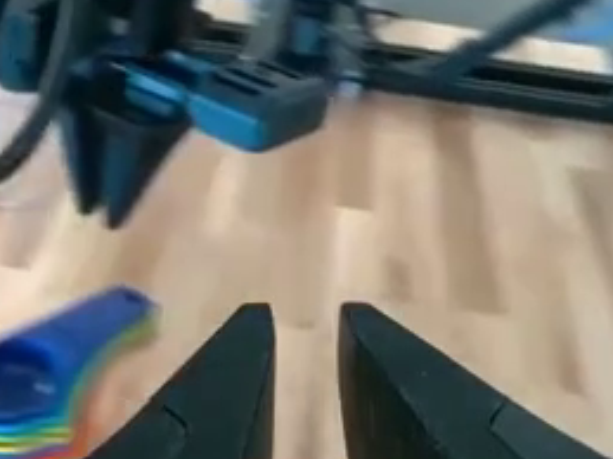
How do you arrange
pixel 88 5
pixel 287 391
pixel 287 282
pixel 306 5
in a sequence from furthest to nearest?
pixel 306 5 → pixel 287 282 → pixel 287 391 → pixel 88 5

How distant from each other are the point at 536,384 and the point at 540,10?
14.91 inches

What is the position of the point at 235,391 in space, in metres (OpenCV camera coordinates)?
(-0.007, 0.016, 0.077)

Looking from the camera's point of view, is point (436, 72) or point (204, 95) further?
point (436, 72)

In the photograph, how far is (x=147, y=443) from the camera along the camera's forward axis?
0.214 feet

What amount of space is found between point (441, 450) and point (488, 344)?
20.09 inches

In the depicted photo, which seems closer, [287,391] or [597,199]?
[287,391]

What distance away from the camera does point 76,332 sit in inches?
16.80

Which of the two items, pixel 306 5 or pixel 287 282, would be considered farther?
pixel 306 5

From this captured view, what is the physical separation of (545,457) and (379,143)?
2.236 ft

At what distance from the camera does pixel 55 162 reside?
2.127 feet

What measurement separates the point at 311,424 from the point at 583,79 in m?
0.541

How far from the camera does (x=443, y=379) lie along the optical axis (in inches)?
3.25

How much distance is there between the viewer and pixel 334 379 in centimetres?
51.7

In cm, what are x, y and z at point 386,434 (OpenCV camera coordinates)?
(0.8, 2.2, 8.4)

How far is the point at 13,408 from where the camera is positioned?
39.4cm

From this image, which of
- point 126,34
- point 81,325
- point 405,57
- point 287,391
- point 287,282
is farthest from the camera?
point 405,57

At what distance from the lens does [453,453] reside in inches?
2.64

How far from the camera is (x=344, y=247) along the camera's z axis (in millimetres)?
619

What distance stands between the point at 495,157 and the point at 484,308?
0.208 meters

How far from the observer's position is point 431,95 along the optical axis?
0.812 m

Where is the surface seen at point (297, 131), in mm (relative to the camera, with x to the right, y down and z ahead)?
(-4, -38, 297)

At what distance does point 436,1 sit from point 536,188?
236.2cm
